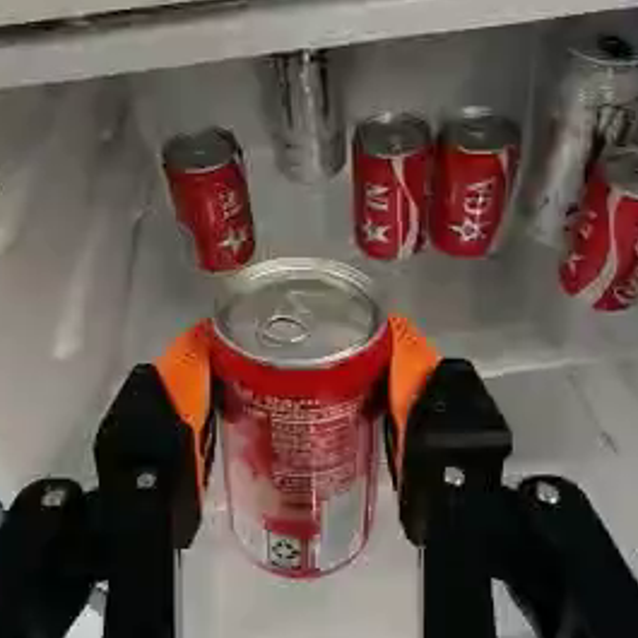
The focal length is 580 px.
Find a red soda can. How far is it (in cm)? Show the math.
Position in the image: (393, 143)
Edges: (392, 114), (392, 258)
Size in the image = 258 - 114 = 144 px
True size ~ 10.4 cm
Depth = focal length * true size / size in the image = 580 * 10.4 / 144 = 41.9 cm
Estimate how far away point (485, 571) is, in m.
0.107
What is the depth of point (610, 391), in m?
0.468
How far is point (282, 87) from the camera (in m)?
0.476
